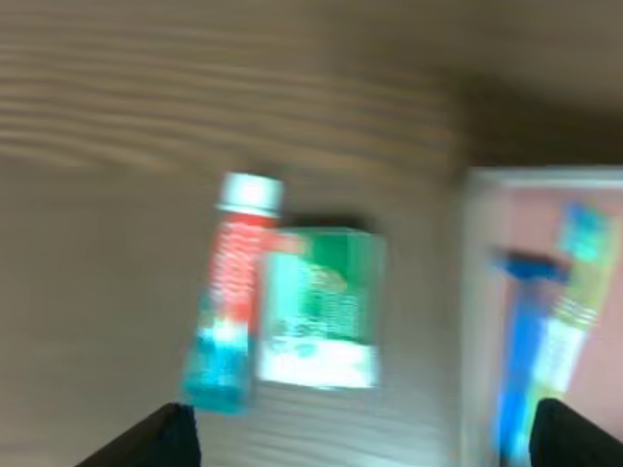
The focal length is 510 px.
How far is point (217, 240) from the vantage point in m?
0.323

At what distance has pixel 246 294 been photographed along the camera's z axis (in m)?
0.302

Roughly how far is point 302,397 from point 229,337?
0.059m

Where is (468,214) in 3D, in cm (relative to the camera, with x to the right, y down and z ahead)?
(9.5, -1.2, 30.1)

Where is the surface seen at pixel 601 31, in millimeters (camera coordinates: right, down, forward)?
(177, -123, 296)

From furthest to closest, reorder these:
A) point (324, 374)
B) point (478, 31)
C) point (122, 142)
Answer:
point (122, 142) → point (478, 31) → point (324, 374)

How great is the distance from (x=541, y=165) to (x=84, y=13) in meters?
0.309

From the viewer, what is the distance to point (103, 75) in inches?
13.44

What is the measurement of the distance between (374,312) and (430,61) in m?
0.158

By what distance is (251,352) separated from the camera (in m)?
0.314

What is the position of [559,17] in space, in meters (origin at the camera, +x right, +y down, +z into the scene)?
(0.152, -0.132, 0.300)

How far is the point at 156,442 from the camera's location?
0.078m

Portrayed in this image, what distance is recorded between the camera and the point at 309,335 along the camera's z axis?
0.924ft

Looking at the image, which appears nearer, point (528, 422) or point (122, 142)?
point (528, 422)

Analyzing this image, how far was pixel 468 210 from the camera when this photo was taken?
301 millimetres

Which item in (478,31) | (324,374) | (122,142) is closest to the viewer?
(324,374)

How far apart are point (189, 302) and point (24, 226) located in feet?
0.399

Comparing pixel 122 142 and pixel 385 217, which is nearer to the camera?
pixel 385 217

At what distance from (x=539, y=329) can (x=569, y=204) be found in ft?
0.252

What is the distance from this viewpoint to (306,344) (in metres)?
0.282

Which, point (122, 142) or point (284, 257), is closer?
point (284, 257)

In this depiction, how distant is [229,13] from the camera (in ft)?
1.087

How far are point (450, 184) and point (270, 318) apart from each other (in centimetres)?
13.4
